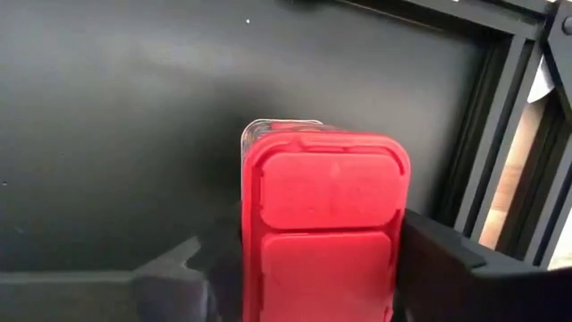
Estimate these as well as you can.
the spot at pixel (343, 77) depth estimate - 0.155m.
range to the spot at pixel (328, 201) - 0.077m.
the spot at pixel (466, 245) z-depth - 0.069m.
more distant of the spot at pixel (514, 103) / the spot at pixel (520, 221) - The spot at pixel (520, 221).
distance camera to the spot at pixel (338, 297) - 0.082m.
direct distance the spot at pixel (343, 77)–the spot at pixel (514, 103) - 0.093m.
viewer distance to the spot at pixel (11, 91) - 0.134m.
